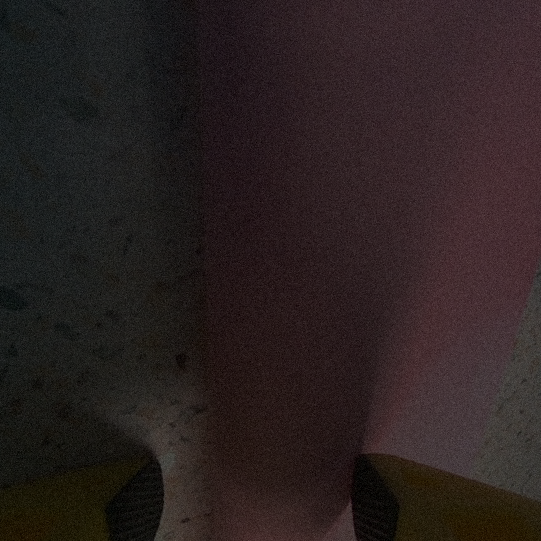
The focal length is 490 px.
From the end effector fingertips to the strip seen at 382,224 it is 5.3cm.
